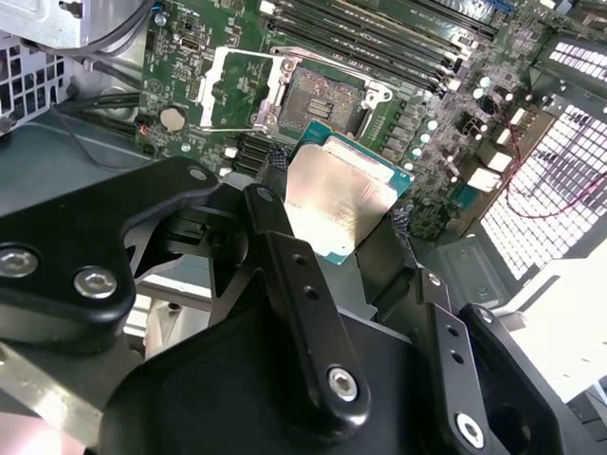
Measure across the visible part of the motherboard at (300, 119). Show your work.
Physical size: about 30.4 cm
Endpoints: (137, 119), (503, 119)
Size in pixels = 503 - 137 = 366 px
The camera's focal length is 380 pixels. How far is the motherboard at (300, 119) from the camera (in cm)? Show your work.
Distance from the camera = focal length * physical size / size in pixels = 380 * 30.4 / 366 = 31.6 cm
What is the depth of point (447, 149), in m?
0.33
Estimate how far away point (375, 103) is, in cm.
30.3
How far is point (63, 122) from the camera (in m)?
0.31
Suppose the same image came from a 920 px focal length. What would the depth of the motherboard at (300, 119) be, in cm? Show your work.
Distance from the camera = focal length * physical size / size in pixels = 920 * 30.4 / 366 = 76.4 cm
